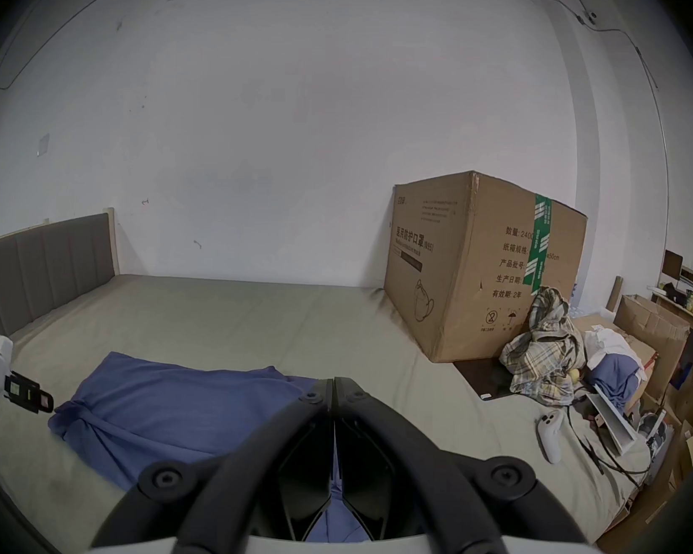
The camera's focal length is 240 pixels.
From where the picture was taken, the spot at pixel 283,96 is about 86.0 centimetres away.
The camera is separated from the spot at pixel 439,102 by 92.3 centimetres.
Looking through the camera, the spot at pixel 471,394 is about 47.5 centimetres away.
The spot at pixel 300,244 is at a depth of 108.0 centimetres.
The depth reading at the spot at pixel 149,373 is 39.2 centimetres.
